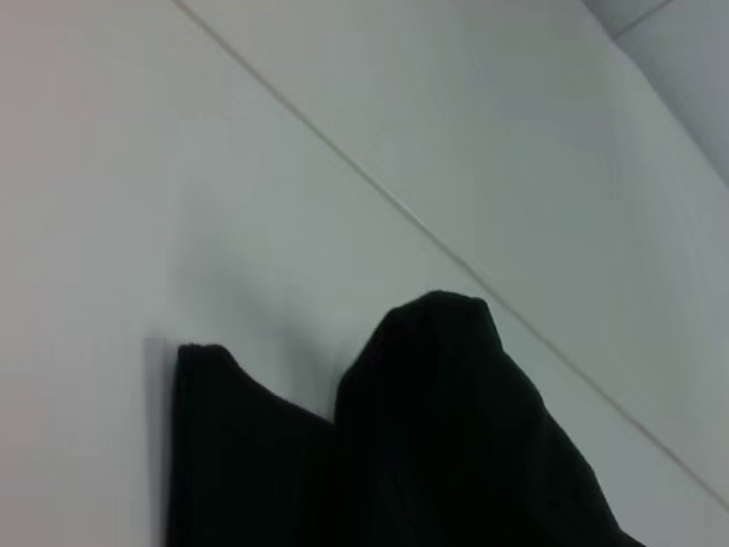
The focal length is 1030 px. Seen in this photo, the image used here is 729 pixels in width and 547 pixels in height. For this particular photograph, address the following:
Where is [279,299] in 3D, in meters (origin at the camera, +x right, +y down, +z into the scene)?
(-0.025, 0.008, 0.305)

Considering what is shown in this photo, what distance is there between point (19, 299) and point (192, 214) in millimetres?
77

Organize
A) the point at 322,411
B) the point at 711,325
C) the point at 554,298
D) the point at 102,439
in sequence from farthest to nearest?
the point at 711,325
the point at 554,298
the point at 322,411
the point at 102,439

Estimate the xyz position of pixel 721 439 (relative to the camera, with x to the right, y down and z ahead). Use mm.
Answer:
(213, 99, 617)

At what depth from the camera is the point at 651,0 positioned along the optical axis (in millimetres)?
1022

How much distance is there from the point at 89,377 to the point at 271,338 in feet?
0.240

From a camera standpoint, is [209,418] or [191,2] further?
[191,2]

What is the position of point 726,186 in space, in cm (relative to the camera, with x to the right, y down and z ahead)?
(39.1, -9.4, 112.8)

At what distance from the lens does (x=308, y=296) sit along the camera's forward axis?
32.0cm

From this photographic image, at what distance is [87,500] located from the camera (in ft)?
0.685

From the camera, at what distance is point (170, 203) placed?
28.6 centimetres

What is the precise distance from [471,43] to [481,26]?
0.044 m

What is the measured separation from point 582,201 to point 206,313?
40.7 centimetres

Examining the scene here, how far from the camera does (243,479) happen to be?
24.6cm

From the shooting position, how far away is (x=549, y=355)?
464 mm

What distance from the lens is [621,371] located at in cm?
53.2

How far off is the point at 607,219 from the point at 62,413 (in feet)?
1.643

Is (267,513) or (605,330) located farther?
(605,330)

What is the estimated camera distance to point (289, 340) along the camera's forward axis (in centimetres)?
29.8

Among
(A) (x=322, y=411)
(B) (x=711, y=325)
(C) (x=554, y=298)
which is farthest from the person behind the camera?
(B) (x=711, y=325)

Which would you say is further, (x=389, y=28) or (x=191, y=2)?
(x=389, y=28)

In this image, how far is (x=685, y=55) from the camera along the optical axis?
3.444 feet

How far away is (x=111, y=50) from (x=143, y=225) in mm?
61
